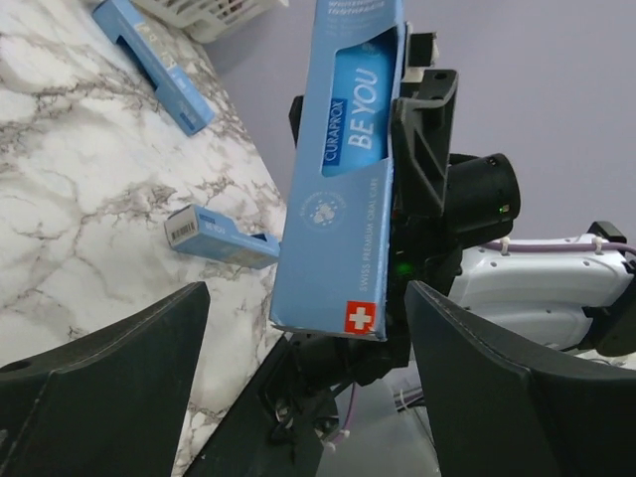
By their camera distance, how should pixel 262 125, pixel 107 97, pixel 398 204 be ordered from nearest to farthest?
pixel 398 204
pixel 107 97
pixel 262 125

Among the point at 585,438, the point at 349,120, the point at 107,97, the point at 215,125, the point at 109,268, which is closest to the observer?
the point at 585,438

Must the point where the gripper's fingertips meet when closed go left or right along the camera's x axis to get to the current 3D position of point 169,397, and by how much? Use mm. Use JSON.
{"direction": "left", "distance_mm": 38}

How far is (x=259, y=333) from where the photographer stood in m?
0.444

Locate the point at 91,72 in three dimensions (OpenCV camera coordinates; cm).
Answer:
(-22.3, -16.7, 37.6)

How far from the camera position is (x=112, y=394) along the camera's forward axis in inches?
3.31

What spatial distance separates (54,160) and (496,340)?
0.328 metres

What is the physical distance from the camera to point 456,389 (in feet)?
0.307

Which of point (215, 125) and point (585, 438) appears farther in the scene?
point (215, 125)

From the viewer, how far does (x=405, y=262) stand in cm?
34.1

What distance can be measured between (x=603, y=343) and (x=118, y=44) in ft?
2.030

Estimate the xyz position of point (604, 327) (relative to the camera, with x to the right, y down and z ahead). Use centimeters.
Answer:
(29.0, 8.6, 39.3)

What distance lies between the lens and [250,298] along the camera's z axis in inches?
18.05

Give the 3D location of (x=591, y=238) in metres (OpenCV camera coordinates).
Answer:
(0.270, -0.004, 0.383)

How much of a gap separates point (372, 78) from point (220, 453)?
301 millimetres

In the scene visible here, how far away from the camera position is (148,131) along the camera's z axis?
0.419 meters

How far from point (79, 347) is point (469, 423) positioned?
0.089 m

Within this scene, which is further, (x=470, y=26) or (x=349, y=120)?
(x=470, y=26)

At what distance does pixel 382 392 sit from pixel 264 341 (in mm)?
345

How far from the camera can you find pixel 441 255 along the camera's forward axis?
1.089 ft

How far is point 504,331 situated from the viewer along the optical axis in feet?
0.308

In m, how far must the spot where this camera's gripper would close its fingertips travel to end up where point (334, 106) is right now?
0.074

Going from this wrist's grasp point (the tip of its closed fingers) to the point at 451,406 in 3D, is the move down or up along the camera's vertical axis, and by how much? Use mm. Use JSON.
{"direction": "down", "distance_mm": 23}

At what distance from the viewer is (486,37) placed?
60.8 centimetres

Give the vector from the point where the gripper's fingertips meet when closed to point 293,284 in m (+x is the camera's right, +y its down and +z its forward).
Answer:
(-0.003, -0.005, -0.018)

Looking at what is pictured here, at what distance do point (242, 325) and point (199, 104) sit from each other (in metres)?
0.275

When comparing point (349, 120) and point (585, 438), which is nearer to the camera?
point (585, 438)
